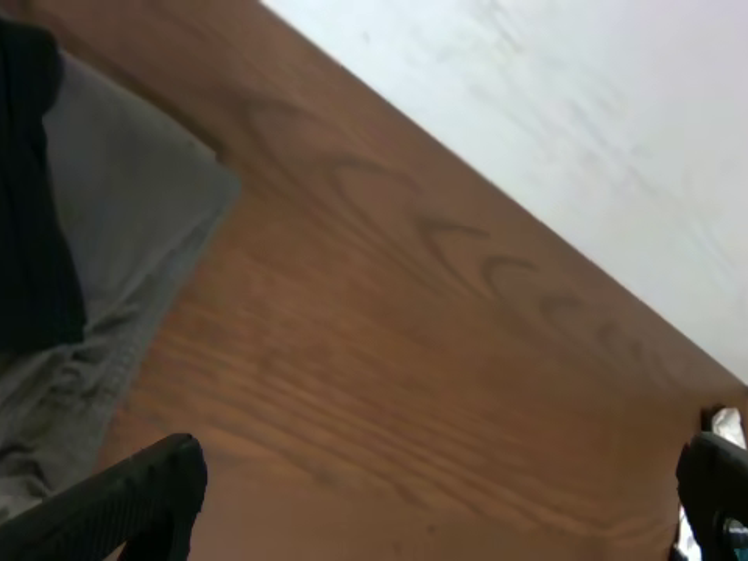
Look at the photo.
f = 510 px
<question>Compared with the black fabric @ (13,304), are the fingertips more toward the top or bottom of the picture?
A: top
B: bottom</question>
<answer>B</answer>
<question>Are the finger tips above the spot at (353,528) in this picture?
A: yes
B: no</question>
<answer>A</answer>
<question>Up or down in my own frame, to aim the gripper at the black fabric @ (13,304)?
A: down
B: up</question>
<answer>A</answer>
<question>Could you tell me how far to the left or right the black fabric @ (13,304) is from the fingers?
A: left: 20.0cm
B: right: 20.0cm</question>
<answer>A</answer>
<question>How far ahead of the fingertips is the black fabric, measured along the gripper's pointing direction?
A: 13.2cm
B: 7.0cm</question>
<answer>A</answer>
